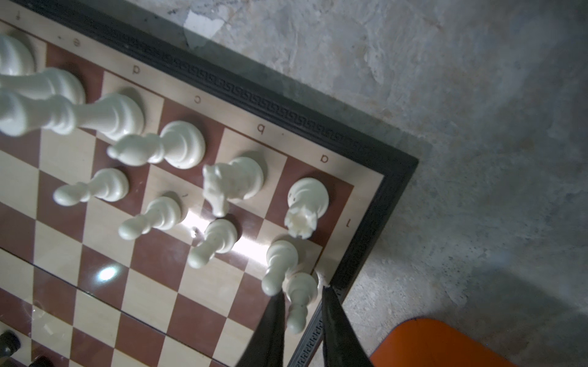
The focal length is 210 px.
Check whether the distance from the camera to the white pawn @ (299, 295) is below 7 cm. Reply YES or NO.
NO.

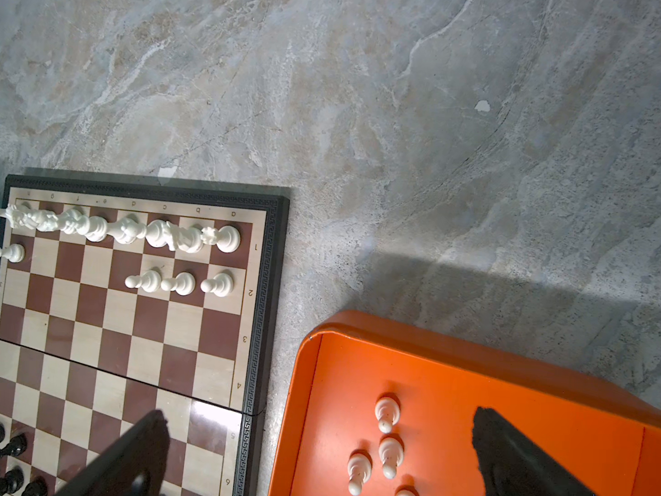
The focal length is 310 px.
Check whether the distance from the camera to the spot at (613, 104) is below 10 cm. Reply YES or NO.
NO.

